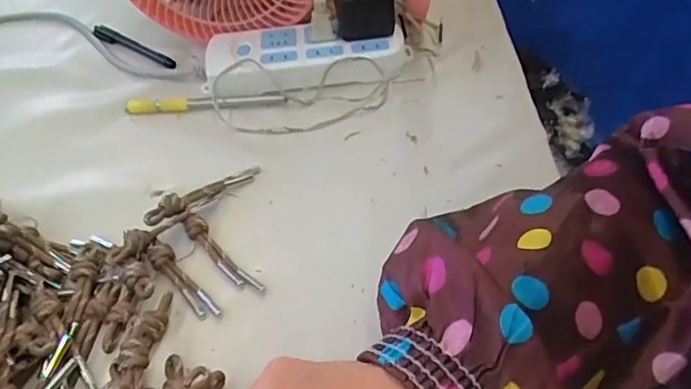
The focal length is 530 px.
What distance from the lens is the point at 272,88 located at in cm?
48.2

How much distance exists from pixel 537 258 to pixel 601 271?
3.4cm

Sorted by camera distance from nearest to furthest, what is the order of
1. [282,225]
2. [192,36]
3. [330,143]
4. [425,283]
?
[425,283] → [282,225] → [330,143] → [192,36]

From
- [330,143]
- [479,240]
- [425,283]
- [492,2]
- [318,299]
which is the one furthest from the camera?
[492,2]

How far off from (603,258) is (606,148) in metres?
0.09

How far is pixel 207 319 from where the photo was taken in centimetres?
33.6

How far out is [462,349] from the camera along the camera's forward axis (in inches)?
8.80

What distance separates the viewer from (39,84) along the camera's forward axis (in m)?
0.58

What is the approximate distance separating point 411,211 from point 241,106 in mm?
190

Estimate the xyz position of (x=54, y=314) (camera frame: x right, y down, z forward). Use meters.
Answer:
(-0.179, 0.073, 0.326)

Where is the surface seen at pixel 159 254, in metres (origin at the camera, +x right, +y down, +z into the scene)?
(-0.126, 0.040, 0.359)

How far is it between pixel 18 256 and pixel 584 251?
350 mm

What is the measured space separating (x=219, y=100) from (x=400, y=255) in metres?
0.28

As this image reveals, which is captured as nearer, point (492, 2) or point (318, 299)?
point (318, 299)

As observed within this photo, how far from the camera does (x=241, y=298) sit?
1.133 ft

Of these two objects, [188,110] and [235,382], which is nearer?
[235,382]

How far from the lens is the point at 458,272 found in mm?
237

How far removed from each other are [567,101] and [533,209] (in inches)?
40.68

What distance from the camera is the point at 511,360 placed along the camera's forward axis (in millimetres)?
220

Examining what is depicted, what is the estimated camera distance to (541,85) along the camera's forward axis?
3.953 ft

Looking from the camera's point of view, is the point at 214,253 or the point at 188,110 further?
the point at 188,110

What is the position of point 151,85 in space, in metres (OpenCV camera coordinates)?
(-0.188, -0.105, 0.511)

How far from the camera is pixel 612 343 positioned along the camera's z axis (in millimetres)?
255
